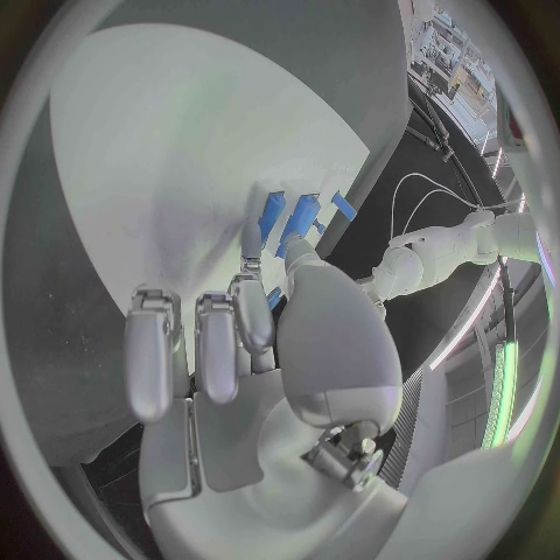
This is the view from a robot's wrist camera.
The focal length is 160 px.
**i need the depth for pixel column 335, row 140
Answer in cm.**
about 13.9 cm

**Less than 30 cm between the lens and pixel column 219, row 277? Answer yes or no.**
yes

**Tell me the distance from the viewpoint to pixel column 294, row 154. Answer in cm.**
about 11.4 cm

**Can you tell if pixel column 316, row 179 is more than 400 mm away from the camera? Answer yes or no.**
no

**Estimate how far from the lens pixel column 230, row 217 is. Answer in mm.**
about 110 mm

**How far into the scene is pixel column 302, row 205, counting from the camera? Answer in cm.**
about 13.3 cm

